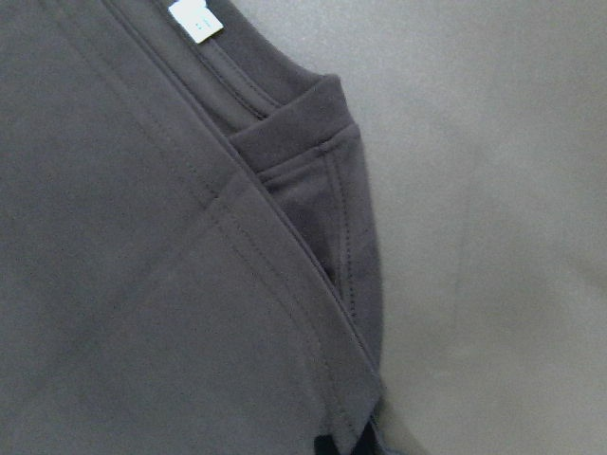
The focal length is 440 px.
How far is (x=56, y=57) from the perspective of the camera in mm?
176

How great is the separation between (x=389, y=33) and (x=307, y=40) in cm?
3.0

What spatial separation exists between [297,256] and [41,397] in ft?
0.392

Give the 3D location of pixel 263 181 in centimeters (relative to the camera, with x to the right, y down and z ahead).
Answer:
(-1.5, -1.6, 16.2)

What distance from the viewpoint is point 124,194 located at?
172 millimetres

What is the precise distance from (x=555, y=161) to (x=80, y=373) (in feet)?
0.634

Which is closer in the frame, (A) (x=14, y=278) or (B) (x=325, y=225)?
(B) (x=325, y=225)

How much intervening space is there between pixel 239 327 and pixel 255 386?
2.2 cm

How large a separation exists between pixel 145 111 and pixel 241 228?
6.0 centimetres

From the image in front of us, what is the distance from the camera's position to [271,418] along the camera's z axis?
0.518 feet

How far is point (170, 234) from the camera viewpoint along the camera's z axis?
6.62 inches

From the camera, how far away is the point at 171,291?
16.7 cm

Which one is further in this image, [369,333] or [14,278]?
[14,278]

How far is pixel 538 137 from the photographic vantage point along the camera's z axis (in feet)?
0.495

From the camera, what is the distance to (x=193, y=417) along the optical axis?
163mm

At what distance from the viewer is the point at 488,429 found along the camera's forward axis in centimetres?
15.0

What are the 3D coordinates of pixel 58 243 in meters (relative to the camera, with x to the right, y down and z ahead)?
(-0.100, 0.007, 0.178)

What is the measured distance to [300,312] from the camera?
0.158 meters

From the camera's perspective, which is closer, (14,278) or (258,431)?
(258,431)

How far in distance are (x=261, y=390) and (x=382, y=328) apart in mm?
49

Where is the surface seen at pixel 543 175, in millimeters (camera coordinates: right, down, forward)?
(82, -17, 150)
